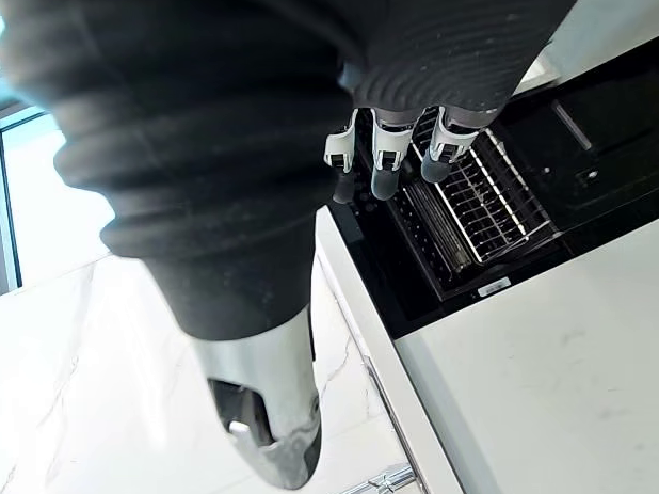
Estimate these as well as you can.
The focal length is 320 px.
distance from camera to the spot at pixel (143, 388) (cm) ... 66
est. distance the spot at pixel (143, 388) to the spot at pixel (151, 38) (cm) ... 79
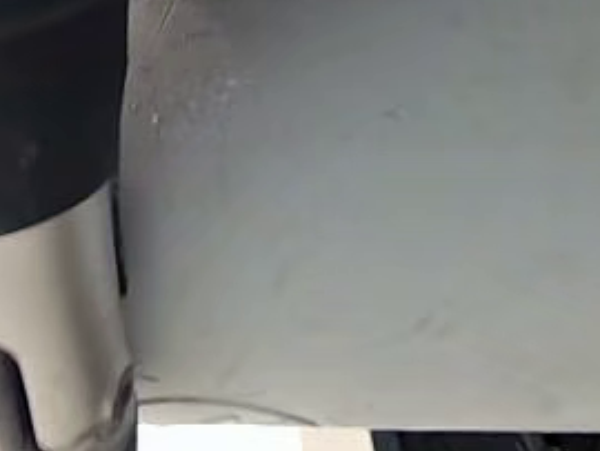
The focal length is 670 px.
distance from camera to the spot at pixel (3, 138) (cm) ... 5
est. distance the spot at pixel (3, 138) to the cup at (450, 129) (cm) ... 5
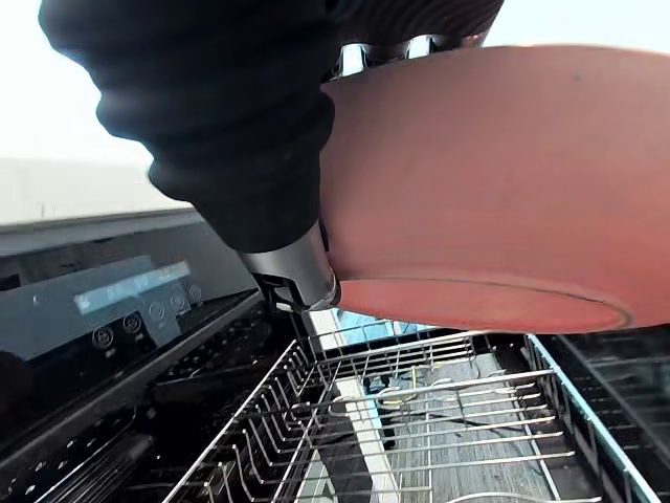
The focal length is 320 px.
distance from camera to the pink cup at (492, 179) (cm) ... 6
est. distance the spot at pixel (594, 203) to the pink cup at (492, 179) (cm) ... 2
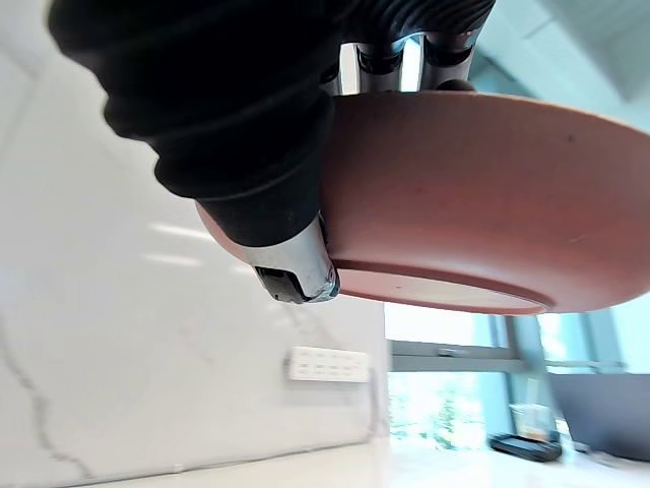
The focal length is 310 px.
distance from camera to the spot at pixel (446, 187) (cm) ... 8
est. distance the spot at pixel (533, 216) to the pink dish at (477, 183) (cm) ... 2
